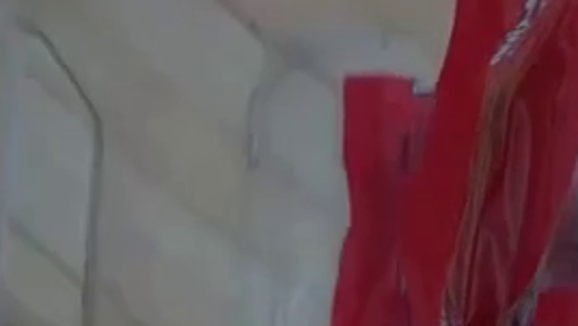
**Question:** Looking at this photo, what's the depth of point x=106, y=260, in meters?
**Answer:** Roughly 0.225 m.

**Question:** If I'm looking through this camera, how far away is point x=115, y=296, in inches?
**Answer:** Roughly 8.7 in.

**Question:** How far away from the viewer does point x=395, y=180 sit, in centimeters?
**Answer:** Roughly 20.2 cm.

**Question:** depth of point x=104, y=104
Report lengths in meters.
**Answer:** Roughly 0.236 m.

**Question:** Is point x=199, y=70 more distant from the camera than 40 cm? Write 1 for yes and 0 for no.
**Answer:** 0

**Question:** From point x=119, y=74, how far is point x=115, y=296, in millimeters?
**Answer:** Roughly 70 mm.

